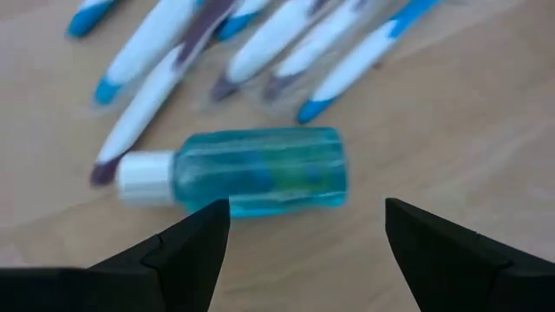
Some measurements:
remaining end effector advance to the toothbrush handles? Roughly is fine.
4cm
How far do the fingertips need to slide left or right to match up with the white cap? Roughly is fine.
Left by 6cm
In the robot's wrist image, does the tool tip move up or down to aim at the toothbrush handles?
Up
Can you tell how far the white cap is from the camera? Roughly is fine.
11cm
Up or down, in the image from the gripper's camera, to point the fingers at the white cap?
Up
For alignment with the toothbrush handles, what lateral step should the arm take? Roughly is fine.
Left by 7cm
